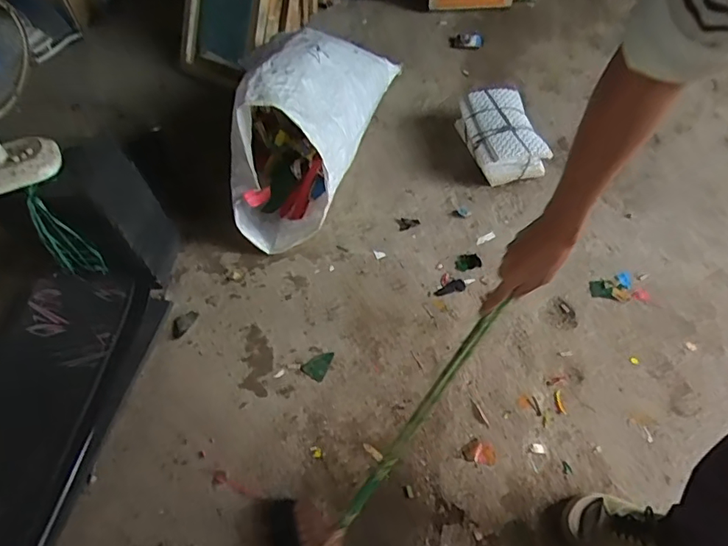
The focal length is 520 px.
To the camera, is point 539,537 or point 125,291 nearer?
point 539,537

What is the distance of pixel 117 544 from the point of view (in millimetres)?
927

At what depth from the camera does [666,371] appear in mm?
1066

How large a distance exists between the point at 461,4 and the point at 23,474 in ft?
7.007

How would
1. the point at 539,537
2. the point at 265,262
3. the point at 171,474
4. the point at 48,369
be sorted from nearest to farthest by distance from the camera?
the point at 539,537
the point at 171,474
the point at 48,369
the point at 265,262

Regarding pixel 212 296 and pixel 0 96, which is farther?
pixel 212 296

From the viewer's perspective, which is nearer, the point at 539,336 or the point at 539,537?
the point at 539,537

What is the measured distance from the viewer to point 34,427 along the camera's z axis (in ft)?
3.473

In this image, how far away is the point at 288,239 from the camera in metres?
1.313

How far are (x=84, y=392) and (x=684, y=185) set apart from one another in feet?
5.008

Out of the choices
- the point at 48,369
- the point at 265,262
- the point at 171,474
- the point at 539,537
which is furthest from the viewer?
the point at 265,262

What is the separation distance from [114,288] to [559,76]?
1.650 metres

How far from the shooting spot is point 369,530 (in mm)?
911

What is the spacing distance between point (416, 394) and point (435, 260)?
0.360m

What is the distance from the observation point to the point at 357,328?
116.8 cm

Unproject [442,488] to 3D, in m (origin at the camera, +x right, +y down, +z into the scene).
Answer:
(0.143, 0.393, 0.939)

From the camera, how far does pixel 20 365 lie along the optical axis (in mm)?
1085

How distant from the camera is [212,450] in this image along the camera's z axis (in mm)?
1011

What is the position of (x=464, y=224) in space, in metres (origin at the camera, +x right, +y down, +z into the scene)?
(0.259, -0.125, 1.335)

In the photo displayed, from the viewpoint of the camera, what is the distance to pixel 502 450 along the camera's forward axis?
0.977 m

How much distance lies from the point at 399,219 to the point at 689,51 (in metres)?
1.015

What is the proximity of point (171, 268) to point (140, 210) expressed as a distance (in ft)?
0.513

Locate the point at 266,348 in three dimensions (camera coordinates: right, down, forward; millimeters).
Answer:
(-216, 167, 1146)
